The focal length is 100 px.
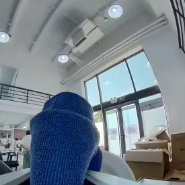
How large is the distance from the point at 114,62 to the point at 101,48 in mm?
942

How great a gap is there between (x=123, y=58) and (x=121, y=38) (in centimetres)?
97.8

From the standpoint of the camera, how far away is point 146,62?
456.2 centimetres

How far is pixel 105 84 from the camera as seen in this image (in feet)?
18.55

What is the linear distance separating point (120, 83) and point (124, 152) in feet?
10.16

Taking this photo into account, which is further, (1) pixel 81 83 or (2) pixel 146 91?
(1) pixel 81 83

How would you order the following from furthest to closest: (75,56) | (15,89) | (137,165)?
(75,56), (15,89), (137,165)

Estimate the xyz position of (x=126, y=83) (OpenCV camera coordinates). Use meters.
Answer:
(1.542, -0.451, 4.938)

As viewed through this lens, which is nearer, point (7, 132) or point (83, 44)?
point (7, 132)

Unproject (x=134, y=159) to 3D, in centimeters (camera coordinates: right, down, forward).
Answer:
(101.0, 134.7, 195.4)

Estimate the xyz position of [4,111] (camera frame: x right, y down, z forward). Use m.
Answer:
(-3.742, 0.655, 3.292)

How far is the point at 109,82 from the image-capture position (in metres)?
5.50

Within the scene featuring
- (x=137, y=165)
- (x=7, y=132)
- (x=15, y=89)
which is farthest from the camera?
(x=15, y=89)

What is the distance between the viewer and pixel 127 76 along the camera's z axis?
16.380ft

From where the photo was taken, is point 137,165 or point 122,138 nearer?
point 137,165

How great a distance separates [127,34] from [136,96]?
8.719 ft

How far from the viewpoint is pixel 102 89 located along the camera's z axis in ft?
18.61

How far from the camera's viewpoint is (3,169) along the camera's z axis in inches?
28.63

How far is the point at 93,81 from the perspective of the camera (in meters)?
6.22

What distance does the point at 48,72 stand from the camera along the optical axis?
6258 millimetres

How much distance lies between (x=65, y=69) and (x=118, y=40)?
4015mm

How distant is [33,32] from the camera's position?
182.58 inches

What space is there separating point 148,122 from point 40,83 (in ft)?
19.12
